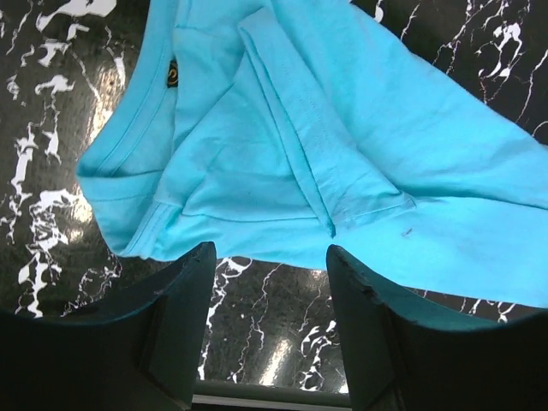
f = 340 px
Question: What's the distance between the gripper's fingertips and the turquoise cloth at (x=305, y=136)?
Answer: 12.0 cm

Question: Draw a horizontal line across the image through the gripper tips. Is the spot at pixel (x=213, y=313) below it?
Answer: yes

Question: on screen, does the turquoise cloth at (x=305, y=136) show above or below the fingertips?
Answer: above

